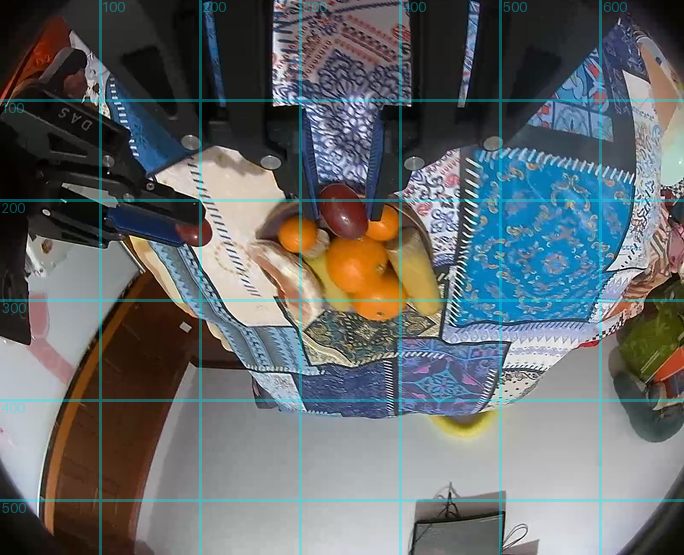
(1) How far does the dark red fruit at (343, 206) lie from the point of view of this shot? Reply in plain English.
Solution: Around 4.5 inches.
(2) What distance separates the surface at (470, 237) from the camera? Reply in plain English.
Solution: That's 9.6 inches.
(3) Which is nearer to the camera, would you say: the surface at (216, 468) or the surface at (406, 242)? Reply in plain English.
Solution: The surface at (406, 242) sits closer.
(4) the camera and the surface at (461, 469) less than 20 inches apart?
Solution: No
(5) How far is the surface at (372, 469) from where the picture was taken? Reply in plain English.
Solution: Depth: 39.3 inches.
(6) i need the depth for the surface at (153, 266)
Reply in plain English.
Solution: 14.7 inches.
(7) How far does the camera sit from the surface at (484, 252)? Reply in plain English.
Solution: Maybe 10.2 inches.
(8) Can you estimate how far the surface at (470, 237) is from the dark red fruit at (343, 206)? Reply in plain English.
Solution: roughly 7.3 inches
